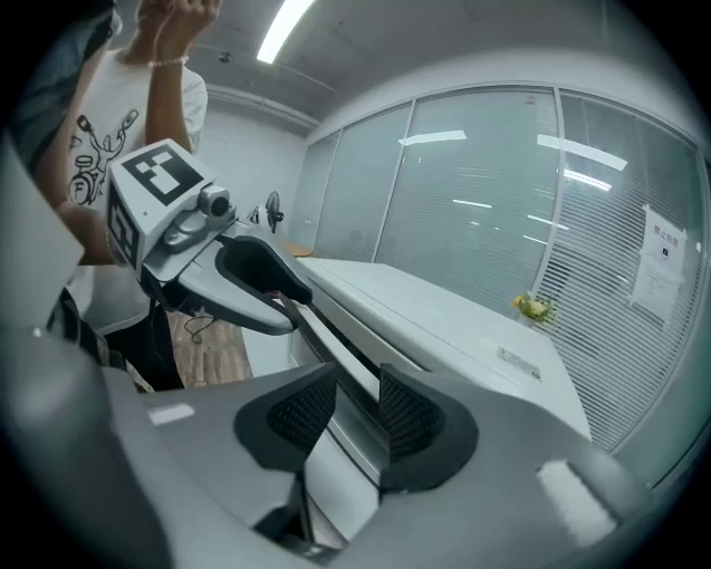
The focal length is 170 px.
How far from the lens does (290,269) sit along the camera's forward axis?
15.9 centimetres

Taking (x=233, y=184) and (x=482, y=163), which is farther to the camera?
(x=233, y=184)

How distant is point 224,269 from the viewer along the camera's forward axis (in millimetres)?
119

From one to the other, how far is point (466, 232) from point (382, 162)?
969 millimetres

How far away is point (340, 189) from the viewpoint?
171.3cm

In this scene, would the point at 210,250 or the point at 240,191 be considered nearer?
the point at 210,250

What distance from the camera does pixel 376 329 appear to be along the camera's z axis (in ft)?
0.536

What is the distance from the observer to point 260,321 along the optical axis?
118mm

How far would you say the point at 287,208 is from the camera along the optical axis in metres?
2.763

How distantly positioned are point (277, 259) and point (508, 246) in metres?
1.020

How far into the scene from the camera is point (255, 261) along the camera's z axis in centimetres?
16.3

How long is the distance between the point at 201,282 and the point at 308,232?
237.2cm

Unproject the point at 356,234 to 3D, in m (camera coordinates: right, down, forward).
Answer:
(0.010, -0.463, 1.532)

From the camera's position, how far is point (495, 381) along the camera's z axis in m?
0.090

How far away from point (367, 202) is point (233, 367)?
1.720 meters

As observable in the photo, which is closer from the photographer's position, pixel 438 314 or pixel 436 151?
pixel 438 314

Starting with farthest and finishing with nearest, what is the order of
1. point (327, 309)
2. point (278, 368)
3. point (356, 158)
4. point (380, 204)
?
point (356, 158) → point (380, 204) → point (278, 368) → point (327, 309)

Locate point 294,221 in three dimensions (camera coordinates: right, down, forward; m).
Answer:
(-1.071, -1.095, 2.740)

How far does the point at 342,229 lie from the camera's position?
169.9cm

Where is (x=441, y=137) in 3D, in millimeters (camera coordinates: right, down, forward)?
(594, -1020, 864)

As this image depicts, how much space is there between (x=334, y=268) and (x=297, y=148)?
134.36 inches

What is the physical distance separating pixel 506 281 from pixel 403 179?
39.23 inches

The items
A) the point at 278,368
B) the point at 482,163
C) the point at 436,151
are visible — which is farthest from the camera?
the point at 436,151
